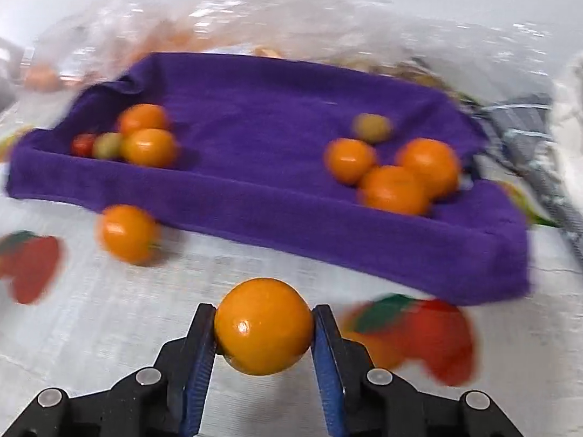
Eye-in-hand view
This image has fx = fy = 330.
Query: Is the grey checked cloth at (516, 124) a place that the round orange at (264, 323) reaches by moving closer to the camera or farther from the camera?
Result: farther
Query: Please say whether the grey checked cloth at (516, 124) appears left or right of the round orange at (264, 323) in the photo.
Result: right
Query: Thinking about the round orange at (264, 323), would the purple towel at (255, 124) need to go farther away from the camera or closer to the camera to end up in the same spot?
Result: closer
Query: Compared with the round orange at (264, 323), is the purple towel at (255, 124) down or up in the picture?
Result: up
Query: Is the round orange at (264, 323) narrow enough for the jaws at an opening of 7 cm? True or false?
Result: true
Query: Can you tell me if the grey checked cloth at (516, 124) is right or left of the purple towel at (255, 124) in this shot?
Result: right
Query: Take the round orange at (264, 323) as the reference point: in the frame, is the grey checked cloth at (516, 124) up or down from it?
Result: up
